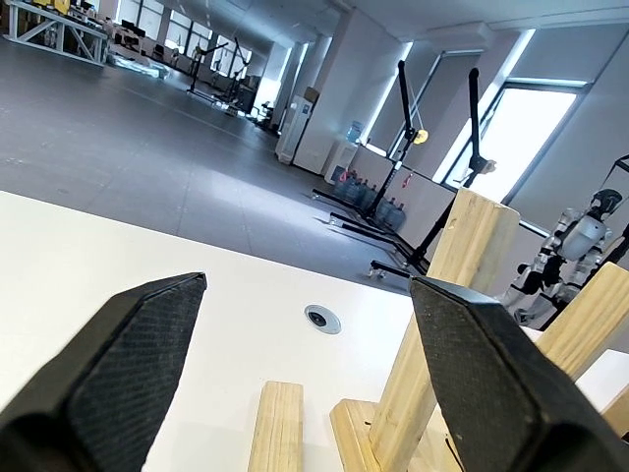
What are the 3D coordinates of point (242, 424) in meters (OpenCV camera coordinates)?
(-0.060, 0.139, 0.250)

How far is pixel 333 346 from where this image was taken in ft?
1.27

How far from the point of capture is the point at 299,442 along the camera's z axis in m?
0.23

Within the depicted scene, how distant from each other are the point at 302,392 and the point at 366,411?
62 mm

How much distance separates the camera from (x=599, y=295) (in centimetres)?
23.3

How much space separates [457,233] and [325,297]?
12.71 inches

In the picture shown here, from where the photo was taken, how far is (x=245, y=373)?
294 mm

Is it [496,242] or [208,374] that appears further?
[208,374]

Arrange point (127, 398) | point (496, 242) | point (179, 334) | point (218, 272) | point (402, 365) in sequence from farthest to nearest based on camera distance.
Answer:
point (218, 272) → point (402, 365) → point (496, 242) → point (179, 334) → point (127, 398)

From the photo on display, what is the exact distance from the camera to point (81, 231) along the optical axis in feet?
1.21

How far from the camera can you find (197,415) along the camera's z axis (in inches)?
9.46

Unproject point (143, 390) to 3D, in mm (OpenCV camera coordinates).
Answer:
(-36, 29, 64)

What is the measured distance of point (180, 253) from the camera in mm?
418

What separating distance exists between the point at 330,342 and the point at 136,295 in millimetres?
346

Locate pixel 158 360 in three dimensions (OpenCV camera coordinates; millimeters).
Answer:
(-36, 24, 70)

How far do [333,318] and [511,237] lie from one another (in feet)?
1.00

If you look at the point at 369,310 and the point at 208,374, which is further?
the point at 369,310

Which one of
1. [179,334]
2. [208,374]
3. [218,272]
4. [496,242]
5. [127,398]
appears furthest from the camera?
[218,272]

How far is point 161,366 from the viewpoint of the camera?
7.2 centimetres

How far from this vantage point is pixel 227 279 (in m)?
0.41

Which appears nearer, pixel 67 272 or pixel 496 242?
pixel 496 242

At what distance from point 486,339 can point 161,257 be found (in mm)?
408

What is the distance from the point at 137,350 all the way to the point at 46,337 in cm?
25.8
